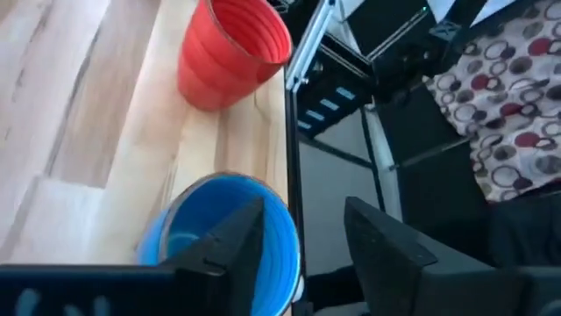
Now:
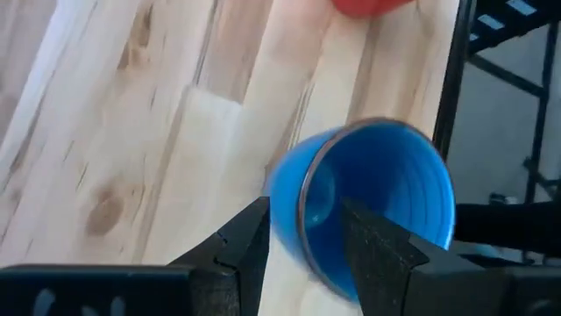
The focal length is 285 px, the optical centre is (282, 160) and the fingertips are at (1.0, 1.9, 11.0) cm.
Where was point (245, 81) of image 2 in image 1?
[107, 167]
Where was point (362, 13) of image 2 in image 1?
[211, 107]
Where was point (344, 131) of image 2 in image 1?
[196, 184]
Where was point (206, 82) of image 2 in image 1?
[60, 173]
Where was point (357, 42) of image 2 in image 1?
[211, 128]
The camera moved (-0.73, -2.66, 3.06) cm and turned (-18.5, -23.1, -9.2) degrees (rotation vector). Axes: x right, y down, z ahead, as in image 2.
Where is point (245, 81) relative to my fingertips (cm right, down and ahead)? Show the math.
In image 1: (107, 167)
Lens distortion: small
Corrected for the turn = (107, 167) rotated by (18.5, 23.1, 9.2) degrees = (243, 60)
Parallax in y = 60 - 81 = -21 px
Pixels from centre = 60 - 160 = -100 px
Depth = (focal length * move down - pixels from centre * move ahead) / parallax = (285 * (-2.66) - (-100) * 3.06) / (-21) = (-758.1 - (-306)) / (-21) = -452.1 / (-21) = 21.5 cm
Right of the camera = (x - centre x) * depth / focal length = (245 - 282) * 21.5 / 285 = -2.8 cm
Down from the camera = (y - centre y) * depth / focal length = (81 - 160) * 21.5 / 285 = -6.0 cm
From the fingertips = (right, down, depth) - fingertips = (-2.8, -6.0, 21.5) - (1.0, 1.9, 11.0) = (-3.8, -7.9, 10.5) cm
Would closing now pinch that exact spot? no
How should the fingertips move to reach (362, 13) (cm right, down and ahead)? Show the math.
In image 1: (211, 107)
Lens distortion: small, but the point shifts too little to triangulate reliably
Depth by eye ~ 23.8 cm
Right of the camera = (x - centre x) * depth / focal length = (362 - 282) * 23.8 / 285 = 6.7 cm
Down from the camera = (y - centre y) * depth / focal length = (13 - 160) * 23.8 / 285 = -12.3 cm
From the fingertips = (right, down, depth) - fingertips = (6.7, -12.3, 23.8) - (1.0, 1.9, 11.0) = (5.7, -14.2, 12.8) cm
Would closing now pinch that exact spot? no
